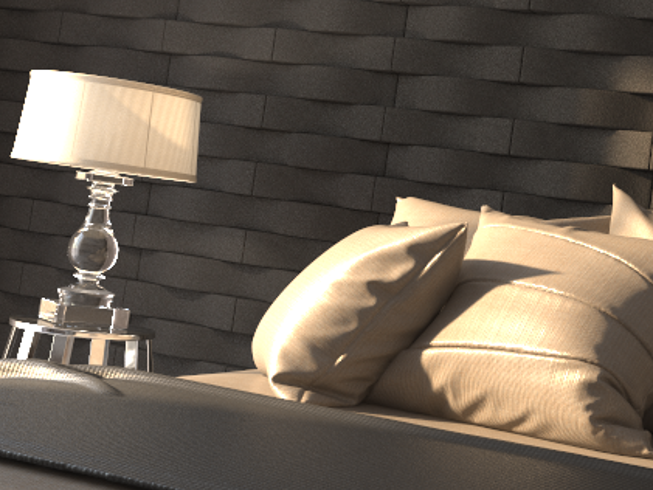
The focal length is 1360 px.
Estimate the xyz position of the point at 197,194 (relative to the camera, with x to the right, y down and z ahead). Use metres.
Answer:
(-0.37, -0.15, 4.17)

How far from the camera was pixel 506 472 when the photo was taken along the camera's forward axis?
199 cm

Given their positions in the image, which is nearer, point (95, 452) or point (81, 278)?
point (95, 452)

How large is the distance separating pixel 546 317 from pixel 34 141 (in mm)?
1607

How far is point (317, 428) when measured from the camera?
2.21 m

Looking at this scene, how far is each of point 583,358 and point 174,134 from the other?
1.55 meters

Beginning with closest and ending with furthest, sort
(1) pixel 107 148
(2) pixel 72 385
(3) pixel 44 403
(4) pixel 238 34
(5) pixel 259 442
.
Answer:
(5) pixel 259 442 < (3) pixel 44 403 < (2) pixel 72 385 < (1) pixel 107 148 < (4) pixel 238 34

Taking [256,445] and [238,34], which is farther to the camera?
[238,34]

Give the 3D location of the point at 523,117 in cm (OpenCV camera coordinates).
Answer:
(53, -35, 368)

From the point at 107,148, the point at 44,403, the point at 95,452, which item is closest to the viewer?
the point at 95,452

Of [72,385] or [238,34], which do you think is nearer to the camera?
[72,385]

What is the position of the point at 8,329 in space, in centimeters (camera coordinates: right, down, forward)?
(-97, 26, 452)

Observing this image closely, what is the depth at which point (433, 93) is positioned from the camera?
379cm

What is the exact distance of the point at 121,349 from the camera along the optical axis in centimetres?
429

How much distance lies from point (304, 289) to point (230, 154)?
150cm

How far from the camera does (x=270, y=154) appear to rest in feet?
13.5

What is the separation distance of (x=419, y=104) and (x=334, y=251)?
45.7 inches

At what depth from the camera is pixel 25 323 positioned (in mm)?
3613

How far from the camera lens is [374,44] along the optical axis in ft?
12.8

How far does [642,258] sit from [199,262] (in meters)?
1.87

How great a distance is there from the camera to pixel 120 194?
436cm

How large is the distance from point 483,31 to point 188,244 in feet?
3.71

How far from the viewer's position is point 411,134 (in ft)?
12.6
